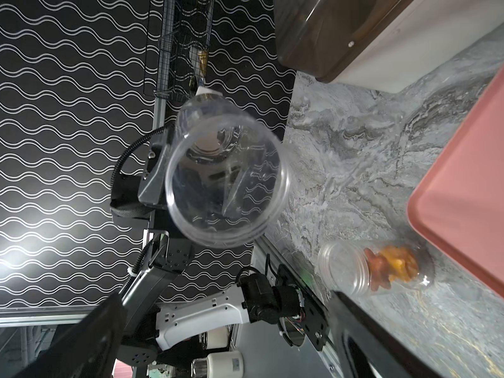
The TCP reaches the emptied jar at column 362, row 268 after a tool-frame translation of 153 mm right, 101 mm down and 117 mm forward.
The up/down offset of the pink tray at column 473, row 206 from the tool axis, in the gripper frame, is 40 mm down.
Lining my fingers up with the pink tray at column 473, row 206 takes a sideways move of 278 mm right.
